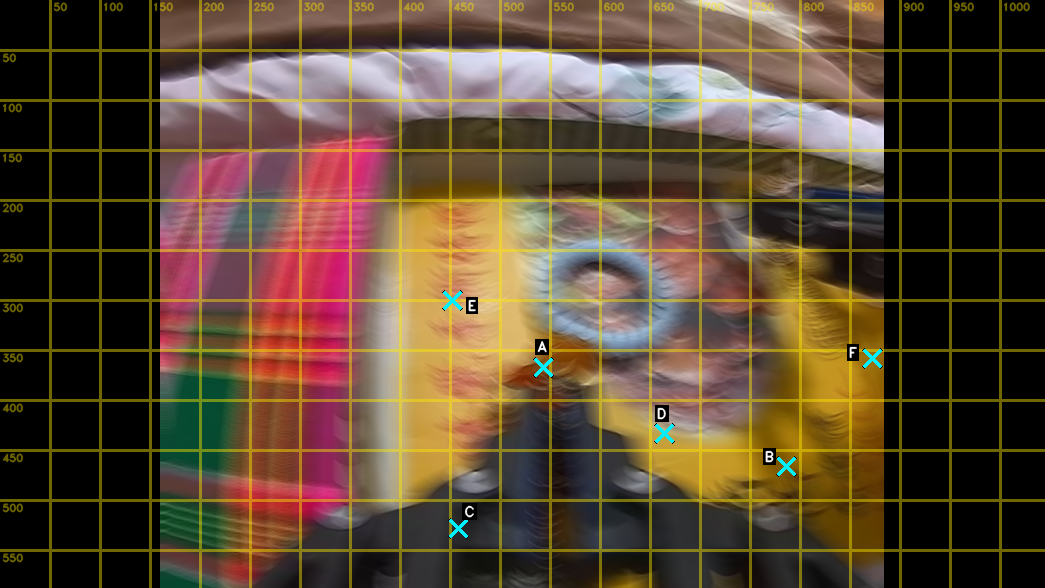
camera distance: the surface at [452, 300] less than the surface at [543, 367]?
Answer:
no
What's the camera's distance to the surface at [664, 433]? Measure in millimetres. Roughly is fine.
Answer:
136
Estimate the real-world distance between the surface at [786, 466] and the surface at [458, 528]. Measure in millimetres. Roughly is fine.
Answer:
131
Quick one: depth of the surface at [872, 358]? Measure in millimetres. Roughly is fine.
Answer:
162
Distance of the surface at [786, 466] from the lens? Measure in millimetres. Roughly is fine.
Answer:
130
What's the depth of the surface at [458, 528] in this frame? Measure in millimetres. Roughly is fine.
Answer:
64
